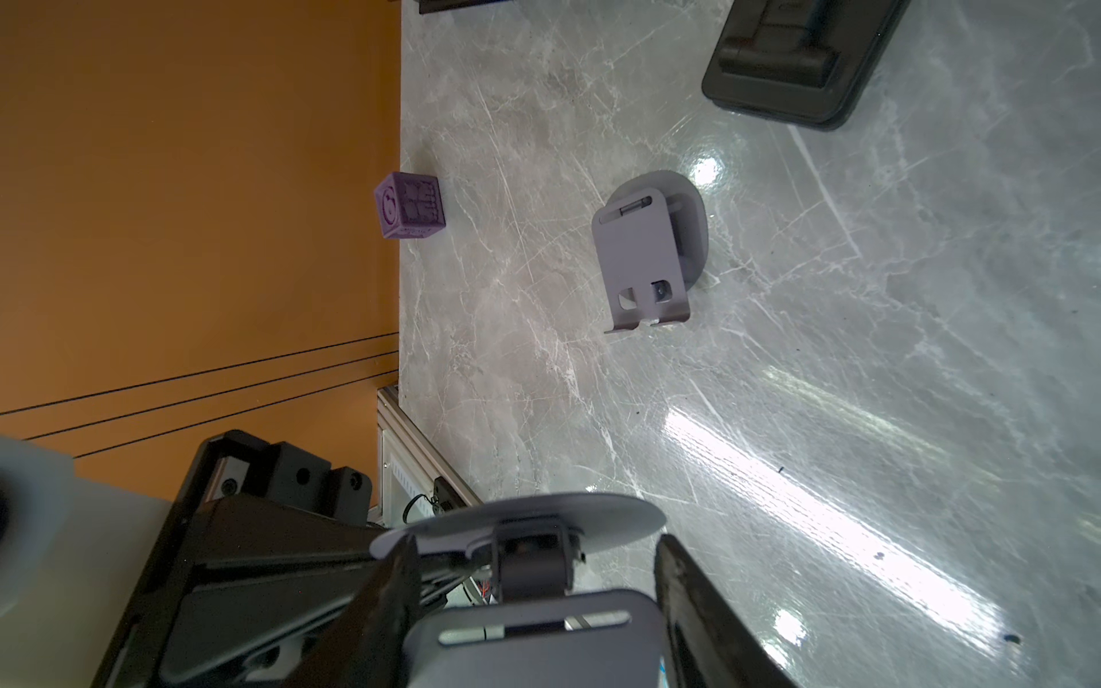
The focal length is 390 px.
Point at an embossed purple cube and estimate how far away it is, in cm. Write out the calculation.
Position in the image: (411, 204)
Edge pixels: (378, 210), (441, 199)
Span in pixels = sqrt((441 - 378)^2 + (210 - 199)^2) = 64 px
Actual span: about 7.4 cm
Distance = focal length * actual span / span in pixels = 390 * 7.4 / 64 = 45.1 cm
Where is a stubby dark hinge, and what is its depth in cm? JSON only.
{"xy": [534, 566], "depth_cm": 9.3}
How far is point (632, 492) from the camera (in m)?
0.33
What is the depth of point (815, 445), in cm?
22.4
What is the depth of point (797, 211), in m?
0.21
